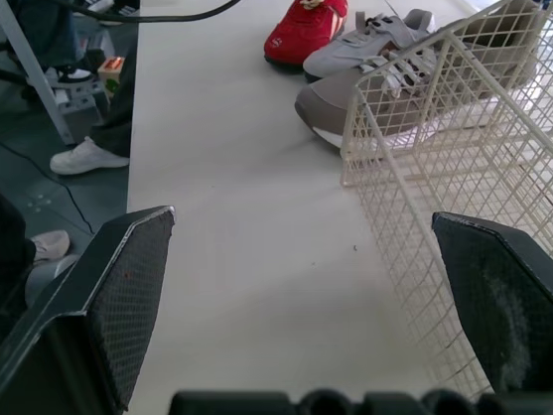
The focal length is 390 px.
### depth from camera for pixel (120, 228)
7.6 centimeters

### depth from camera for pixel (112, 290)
6.6 centimeters

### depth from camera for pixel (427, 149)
38.5 centimeters

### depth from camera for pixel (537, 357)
6.4 centimeters

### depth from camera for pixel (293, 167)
38.7 centimeters

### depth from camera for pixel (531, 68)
29.8 centimeters

